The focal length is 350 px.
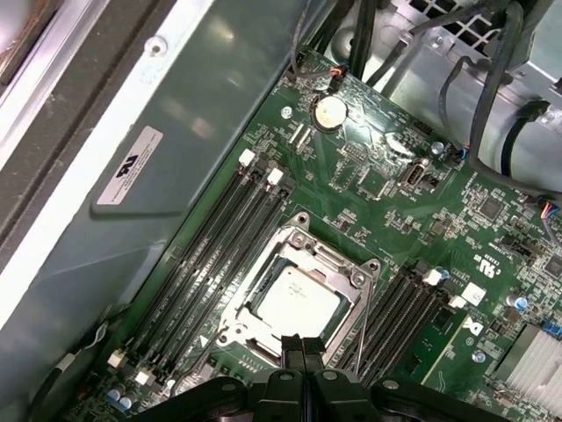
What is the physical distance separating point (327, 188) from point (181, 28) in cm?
16.0

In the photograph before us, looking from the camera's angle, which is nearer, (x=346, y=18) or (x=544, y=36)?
(x=544, y=36)

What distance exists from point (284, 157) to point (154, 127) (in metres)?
0.121

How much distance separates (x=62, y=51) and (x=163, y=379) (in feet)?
0.778

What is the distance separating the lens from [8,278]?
0.078 meters

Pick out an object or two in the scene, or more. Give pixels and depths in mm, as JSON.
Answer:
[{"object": "chip", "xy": [294, 303], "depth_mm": 220}, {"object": "green circuit board", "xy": [457, 255], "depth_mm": 228}]

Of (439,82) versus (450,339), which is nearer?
(450,339)

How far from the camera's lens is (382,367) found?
22.5 centimetres

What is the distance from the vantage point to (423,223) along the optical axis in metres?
0.228

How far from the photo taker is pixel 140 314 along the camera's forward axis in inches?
8.92

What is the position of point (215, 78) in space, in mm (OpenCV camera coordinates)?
(-26, -54, 137)

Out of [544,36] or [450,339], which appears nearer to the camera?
[544,36]

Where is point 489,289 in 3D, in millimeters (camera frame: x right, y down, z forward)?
(139, 49, 229)

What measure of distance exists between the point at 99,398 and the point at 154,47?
0.783 feet

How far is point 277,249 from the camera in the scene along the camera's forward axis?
22.5cm

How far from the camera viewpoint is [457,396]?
0.230 meters

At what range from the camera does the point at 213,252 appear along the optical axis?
0.225 m

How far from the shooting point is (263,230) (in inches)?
8.85
